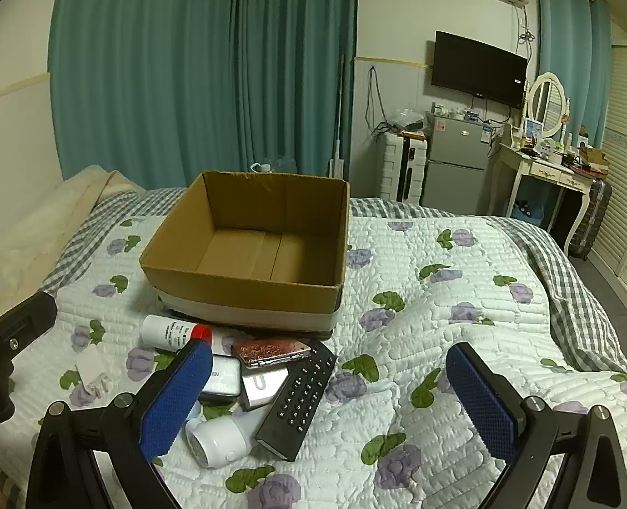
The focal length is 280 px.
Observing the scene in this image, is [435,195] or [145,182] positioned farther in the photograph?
[435,195]

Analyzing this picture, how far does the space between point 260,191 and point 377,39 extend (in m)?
1.839

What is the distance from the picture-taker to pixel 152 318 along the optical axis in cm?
25.2

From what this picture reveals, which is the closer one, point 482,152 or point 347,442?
point 347,442

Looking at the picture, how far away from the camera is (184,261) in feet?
1.111

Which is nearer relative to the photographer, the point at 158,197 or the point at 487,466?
the point at 487,466

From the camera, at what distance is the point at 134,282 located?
0.353 m

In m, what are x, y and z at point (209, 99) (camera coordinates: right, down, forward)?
(-0.686, -1.000, 1.529)

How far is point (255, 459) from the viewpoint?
18.6cm

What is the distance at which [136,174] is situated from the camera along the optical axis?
110.4cm

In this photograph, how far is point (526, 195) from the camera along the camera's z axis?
63.35 inches

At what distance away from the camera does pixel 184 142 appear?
139.8 cm

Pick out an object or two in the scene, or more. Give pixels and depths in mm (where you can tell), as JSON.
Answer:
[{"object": "red cap", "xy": [203, 332], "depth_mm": 248}, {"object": "empty open cardboard box", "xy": [240, 289], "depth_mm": 248}, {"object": "white round plug", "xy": [218, 441], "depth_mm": 169}, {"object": "glittery pink case", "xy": [270, 353], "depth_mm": 259}, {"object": "black remote", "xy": [299, 403], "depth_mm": 225}, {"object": "white plug adapter", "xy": [90, 371]}]

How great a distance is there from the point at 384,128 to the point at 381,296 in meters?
1.766

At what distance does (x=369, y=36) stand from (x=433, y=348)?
2.027m

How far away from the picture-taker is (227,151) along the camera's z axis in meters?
1.918

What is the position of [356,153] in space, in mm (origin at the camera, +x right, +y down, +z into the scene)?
(311, -746, 1955)

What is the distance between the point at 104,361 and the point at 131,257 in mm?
191
